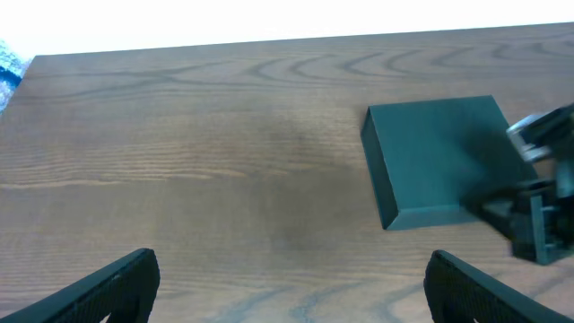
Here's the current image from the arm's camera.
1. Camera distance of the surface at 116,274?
0.074 m
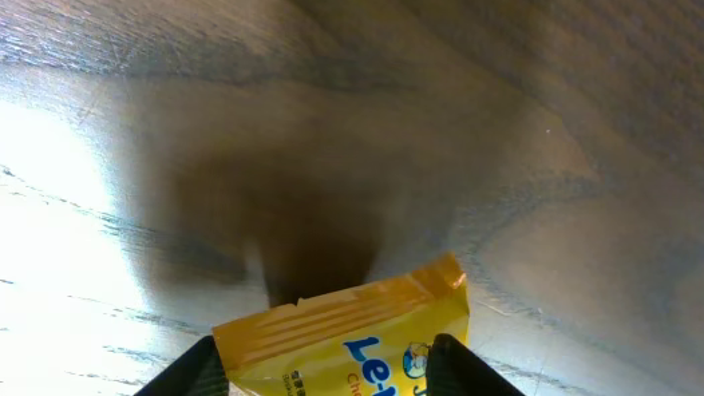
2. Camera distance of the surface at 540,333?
0.161 m
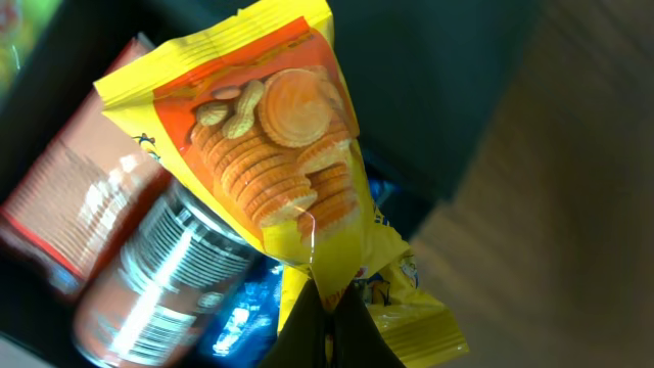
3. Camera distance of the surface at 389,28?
0.187 m
